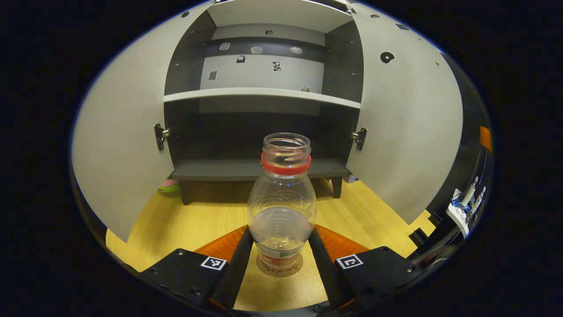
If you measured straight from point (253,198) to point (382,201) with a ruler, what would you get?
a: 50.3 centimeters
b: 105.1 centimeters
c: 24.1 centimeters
a: 50.3 centimeters
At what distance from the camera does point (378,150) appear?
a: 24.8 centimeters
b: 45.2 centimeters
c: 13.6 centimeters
a: 24.8 centimeters
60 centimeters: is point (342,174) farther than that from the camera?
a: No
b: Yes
a: No
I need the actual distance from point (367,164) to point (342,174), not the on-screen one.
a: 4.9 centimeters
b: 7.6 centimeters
b: 7.6 centimeters
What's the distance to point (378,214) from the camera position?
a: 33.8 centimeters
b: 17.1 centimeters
a: 33.8 centimeters
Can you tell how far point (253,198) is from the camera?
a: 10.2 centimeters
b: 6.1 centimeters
a: 10.2 centimeters
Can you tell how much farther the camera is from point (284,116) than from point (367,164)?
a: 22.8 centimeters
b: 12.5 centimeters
a: 22.8 centimeters
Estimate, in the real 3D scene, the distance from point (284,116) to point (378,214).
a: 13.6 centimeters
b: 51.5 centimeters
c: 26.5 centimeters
b: 51.5 centimeters
